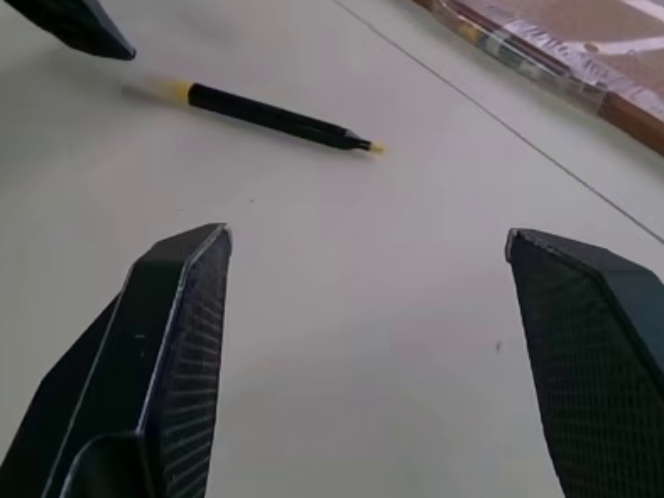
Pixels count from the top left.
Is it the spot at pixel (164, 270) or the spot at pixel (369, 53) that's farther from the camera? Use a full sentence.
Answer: Looking at the spot at pixel (164, 270) and the spot at pixel (369, 53), the one further back is the spot at pixel (369, 53).
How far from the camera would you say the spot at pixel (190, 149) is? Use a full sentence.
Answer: The spot at pixel (190, 149) is at a depth of 34.0 centimeters.
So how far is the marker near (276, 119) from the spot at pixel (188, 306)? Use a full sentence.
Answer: Between the marker near (276, 119) and the spot at pixel (188, 306), the distance is 28.4 centimeters.
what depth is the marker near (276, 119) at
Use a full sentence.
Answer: Judging by eye, the marker near (276, 119) is 34.7 centimeters from the camera.
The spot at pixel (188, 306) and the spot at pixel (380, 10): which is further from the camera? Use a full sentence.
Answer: Of the pair the spot at pixel (188, 306) and the spot at pixel (380, 10), the one farther out is the spot at pixel (380, 10).
